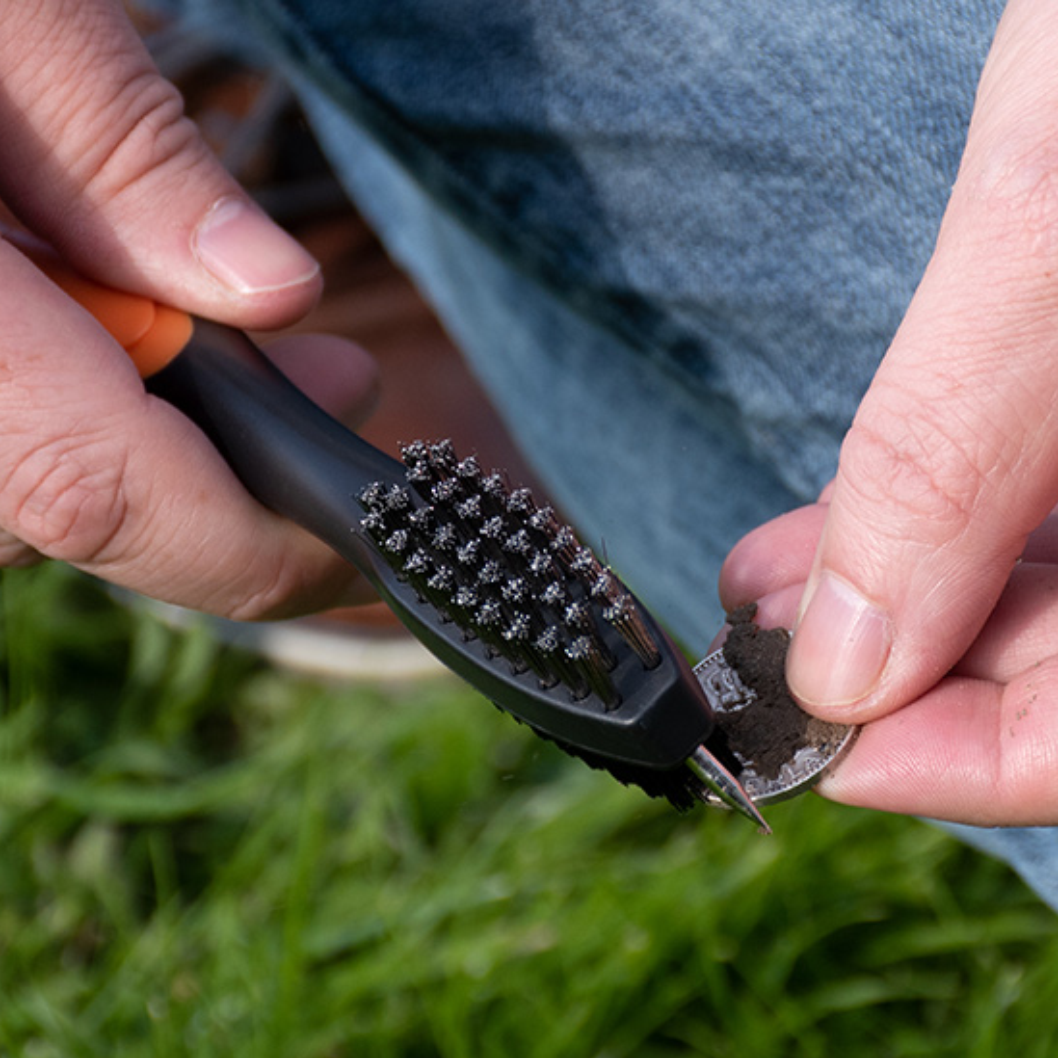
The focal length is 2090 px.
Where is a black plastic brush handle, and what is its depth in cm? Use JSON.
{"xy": [330, 509], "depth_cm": 25.5}
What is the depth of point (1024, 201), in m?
0.210
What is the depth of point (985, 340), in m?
0.215
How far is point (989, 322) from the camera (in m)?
0.214
